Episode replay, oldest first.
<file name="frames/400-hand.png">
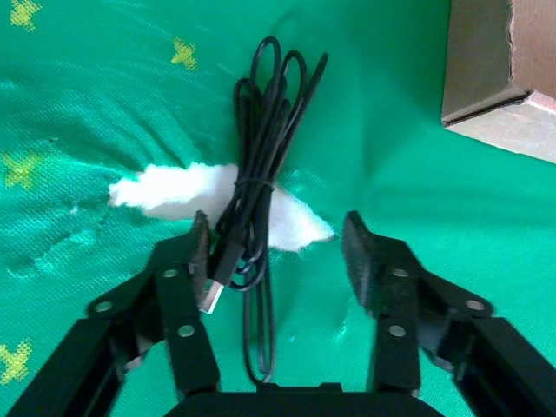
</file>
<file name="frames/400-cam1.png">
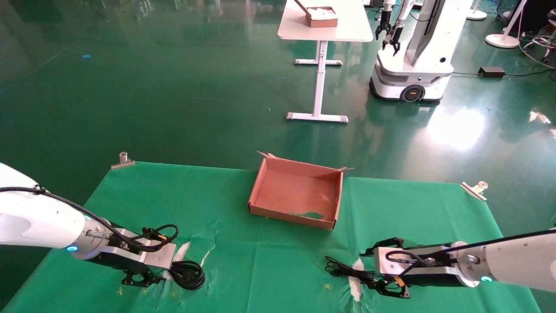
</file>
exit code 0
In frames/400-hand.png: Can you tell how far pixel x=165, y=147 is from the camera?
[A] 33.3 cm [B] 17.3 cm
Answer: B
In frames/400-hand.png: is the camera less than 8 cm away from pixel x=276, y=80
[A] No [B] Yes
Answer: A
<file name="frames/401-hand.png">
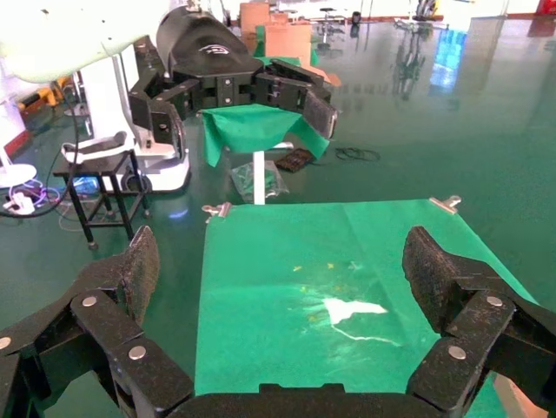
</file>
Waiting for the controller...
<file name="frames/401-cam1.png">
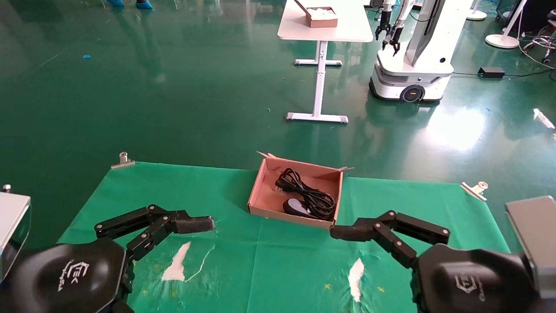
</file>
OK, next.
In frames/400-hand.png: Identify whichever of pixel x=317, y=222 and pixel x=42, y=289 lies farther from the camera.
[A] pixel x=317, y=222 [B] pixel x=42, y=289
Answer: A
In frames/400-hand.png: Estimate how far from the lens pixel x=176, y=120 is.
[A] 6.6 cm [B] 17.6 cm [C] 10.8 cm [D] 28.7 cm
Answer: B
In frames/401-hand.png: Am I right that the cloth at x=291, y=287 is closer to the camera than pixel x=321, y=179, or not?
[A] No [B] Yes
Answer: B
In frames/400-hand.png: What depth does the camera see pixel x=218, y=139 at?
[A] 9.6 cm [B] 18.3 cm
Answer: B
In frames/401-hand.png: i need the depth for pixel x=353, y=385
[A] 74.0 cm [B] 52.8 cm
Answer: B
